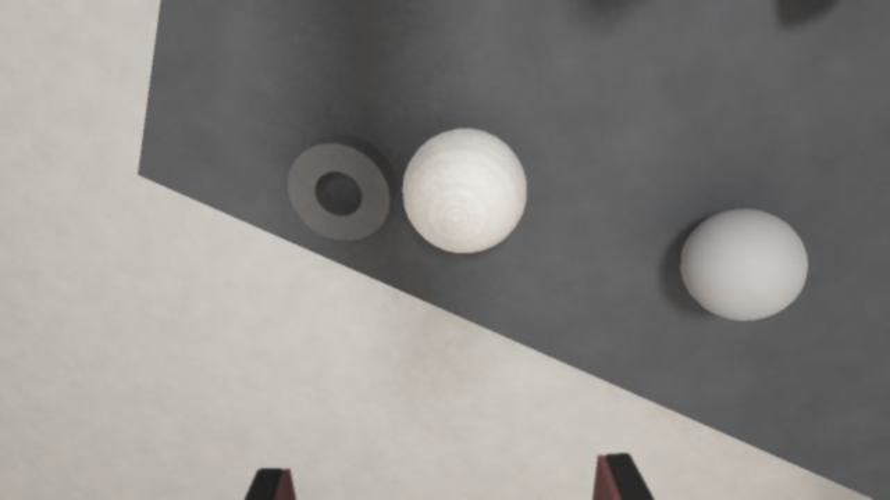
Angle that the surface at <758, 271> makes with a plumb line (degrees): 66 deg
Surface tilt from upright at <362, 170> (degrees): 90 deg
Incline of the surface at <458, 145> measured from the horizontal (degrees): 68 deg
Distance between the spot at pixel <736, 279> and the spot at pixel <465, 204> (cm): 15.5 cm
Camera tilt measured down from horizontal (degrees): 59 deg
